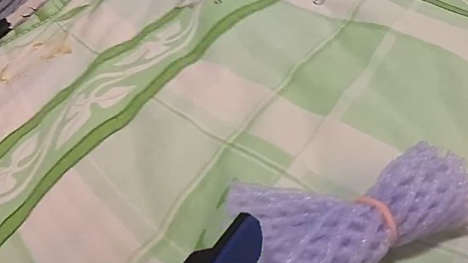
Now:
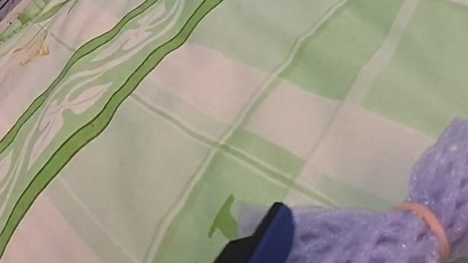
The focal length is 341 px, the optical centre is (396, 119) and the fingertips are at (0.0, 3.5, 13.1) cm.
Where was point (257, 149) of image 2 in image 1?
[258, 147]
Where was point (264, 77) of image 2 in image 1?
[265, 93]
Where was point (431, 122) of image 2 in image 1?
[396, 136]
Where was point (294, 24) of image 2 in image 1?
[291, 51]
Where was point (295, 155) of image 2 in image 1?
[287, 153]
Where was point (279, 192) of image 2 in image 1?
[273, 178]
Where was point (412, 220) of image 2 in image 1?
[375, 214]
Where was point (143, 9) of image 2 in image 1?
[160, 24]
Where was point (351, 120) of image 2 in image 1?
[332, 131]
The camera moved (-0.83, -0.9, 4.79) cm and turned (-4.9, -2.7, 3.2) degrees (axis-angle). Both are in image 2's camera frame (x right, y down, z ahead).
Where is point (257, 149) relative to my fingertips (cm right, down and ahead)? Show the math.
Same point in image 1: (258, 147)
Lens distortion: small
Without the rotation = (258, 147) rotated by (4.9, 2.7, -3.2) degrees = (278, 125)
Parallax in y = 125 - 149 = -24 px
Pixels from centre = 125 - 119 = 6 px
Depth = (focal length * move down - pixels from centre * move ahead) / parallax = (341 * (-0.9) - 6 * 4.79) / (-24) = (-306.9 - 28.74) / (-24) = -335.64 / (-24) = 14.0 cm
Right of the camera ~ -6.1 cm
Down from the camera ~ 1.3 cm
From the fingertips = (right, down, depth) - fingertips = (-6.1, 1.3, 14.0) - (0.0, 3.5, 13.1) = (-6.1, -2.2, 0.9) cm
Between the fingers? no
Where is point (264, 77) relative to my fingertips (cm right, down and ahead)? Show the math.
Same point in image 1: (265, 93)
Lens distortion: small
Without the rotation = (265, 93) rotated by (4.9, 2.7, -3.2) degrees = (280, 71)
Parallax in x = 280 - 264 = 16 px
Pixels from centre = 280 - 396 = -116 px
Depth = (focal length * move right - pixels from centre * move ahead) / parallax = (341 * (-0.83) - (-116) * 4.79) / 16 = (-283.03 - (-555.64)) / 16 = 272.61 / 16 = 17.0 cm
Right of the camera ~ -7.1 cm
Down from the camera ~ -2.2 cm
From the fingertips = (right, down, depth) - fingertips = (-7.1, -2.2, 17.0) - (0.0, 3.5, 13.1) = (-7.1, -5.7, 3.9) cm
Between the fingers? no
